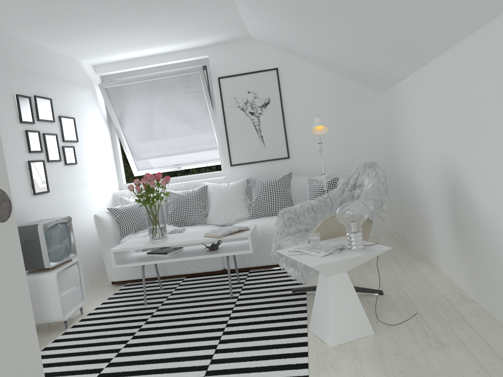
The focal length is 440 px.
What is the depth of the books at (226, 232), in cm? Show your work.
Endpoints: (205, 236), (246, 226)
Physical size ~ 36.4 cm
Apparent size = sqrt((246 - 205)**2 + (236 - 226)**2) = 42 px
Depth = focal length * physical size / apparent size = 440 * 36.4 / 42 = 381.3 cm
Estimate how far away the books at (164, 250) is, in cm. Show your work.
Endpoints: (148, 252), (182, 250)
Physical size ~ 30.1 cm
Apparent size = sqrt((182 - 148)**2 + (252 - 250)**2) = 34 px
Depth = focal length * physical size / apparent size = 440 * 30.1 / 34 = 389.5 cm
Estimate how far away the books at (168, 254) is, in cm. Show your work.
Endpoints: (146, 255), (182, 252)
Physical size ~ 31.8 cm
Apparent size = sqrt((182 - 146)**2 + (255 - 252)**2) = 36 px
Depth = focal length * physical size / apparent size = 440 * 31.8 / 36 = 388.7 cm
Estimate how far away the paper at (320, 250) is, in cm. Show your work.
Endpoints: (289, 252), (345, 246)
Physical size ~ 34.3 cm
Apparent size = sqrt((345 - 289)**2 + (252 - 246)**2) = 56 px
Depth = focal length * physical size / apparent size = 440 * 34.3 / 56 = 269.5 cm
